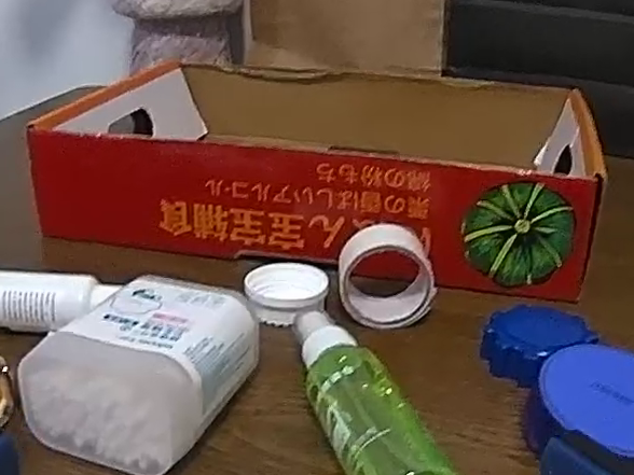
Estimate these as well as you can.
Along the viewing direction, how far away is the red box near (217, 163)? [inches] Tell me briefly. The distance from the camera to the red box near (217, 163) is 17.2 in.
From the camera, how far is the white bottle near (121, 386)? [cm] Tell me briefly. The white bottle near (121, 386) sits 28.2 cm from the camera.
